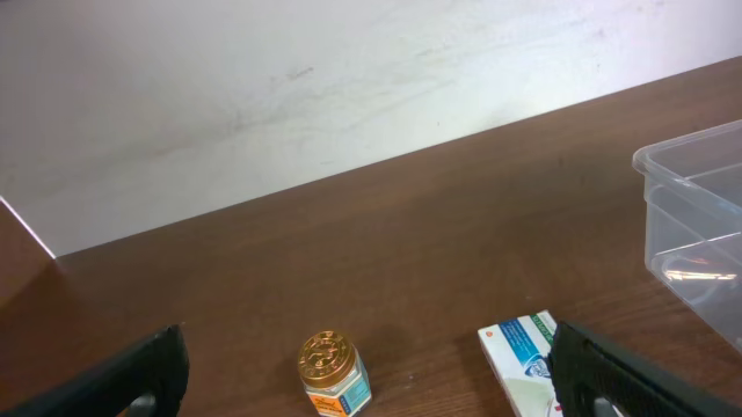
The box near (516, 341) would vanish from the frame earliest under a pan in which direction, left or right?
Answer: left
Pulling the box near (516, 341) to centre it in the picture: is the trailing edge its right or left side?
Answer: right
